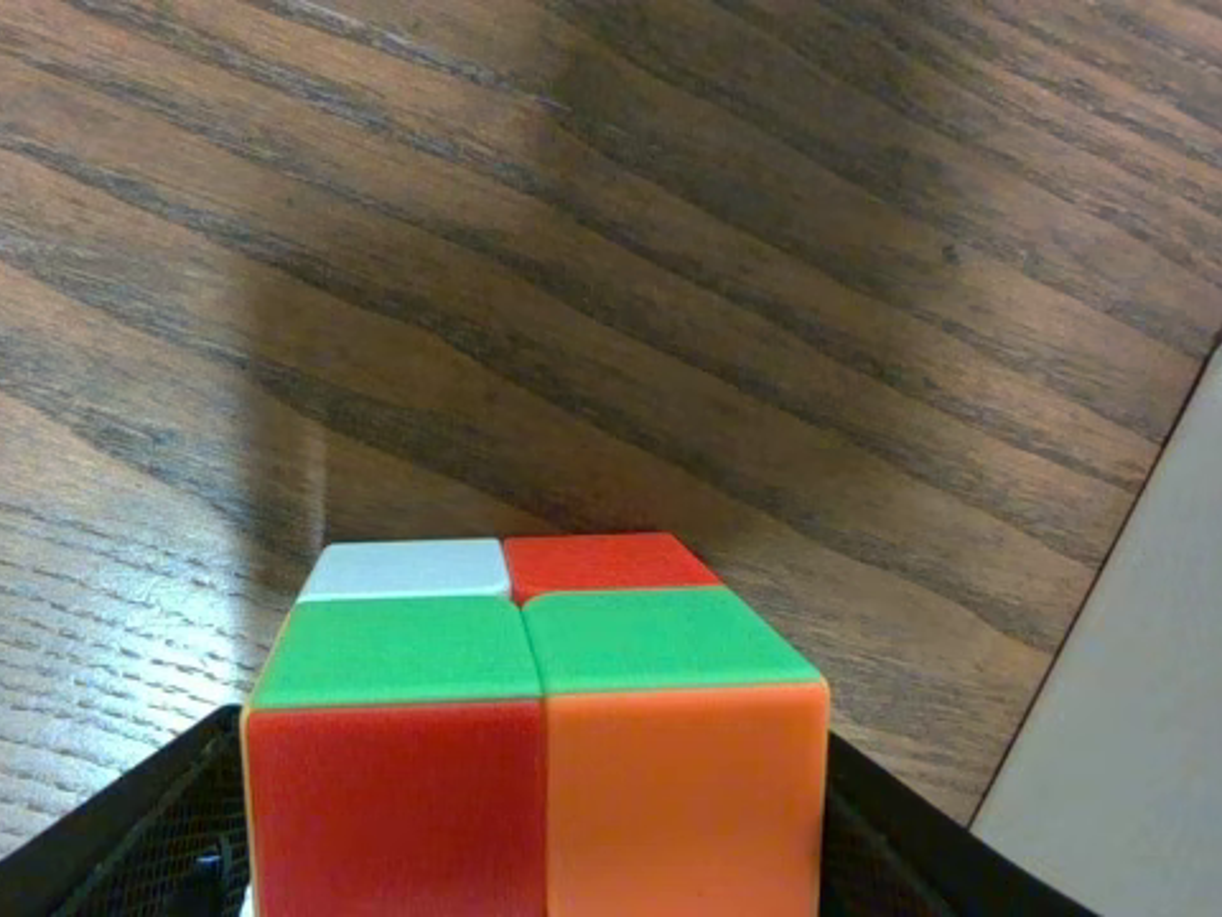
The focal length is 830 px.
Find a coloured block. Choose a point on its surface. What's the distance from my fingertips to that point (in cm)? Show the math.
Where the fingertips would meet: at (491, 753), depth ≈ 9.5 cm
Coloured block: at (571, 561), depth ≈ 10.6 cm
Forward = object depth - fingertip depth = 10.6 - 9.5 = 1.1 cm
Right of the fingertips ≈ 1.0 cm
Down from the fingertips ≈ -2.1 cm
Distance = sqrt(forward^2 + right^2 + down^2) = sqrt(1.1^2 + 1.0^2 + (-2.1)^2) = 2.6 cm
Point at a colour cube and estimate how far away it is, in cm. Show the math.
Position in the image: (540, 760)
Opposite edges: (245, 724), (826, 724)
Size in pixels = 826 - 245 = 581 px
Physical size ≈ 5.1 cm
Depth = focal length * physical size / size in pixels = 830 * 5.1 / 581 = 7.3 cm
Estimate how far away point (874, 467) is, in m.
0.12
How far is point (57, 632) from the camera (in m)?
0.11
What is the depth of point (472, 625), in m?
0.09
